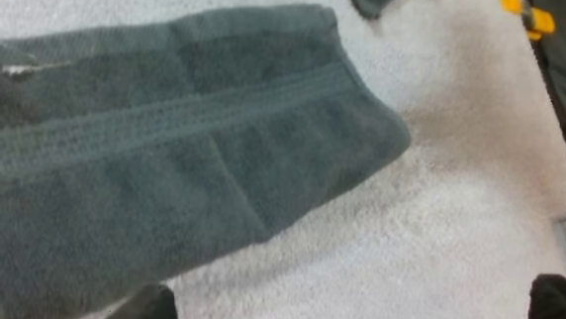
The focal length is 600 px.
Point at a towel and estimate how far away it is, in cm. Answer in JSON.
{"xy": [168, 146], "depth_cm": 33.0}
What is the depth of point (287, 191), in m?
0.374
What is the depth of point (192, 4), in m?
0.372
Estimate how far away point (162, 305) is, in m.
0.092
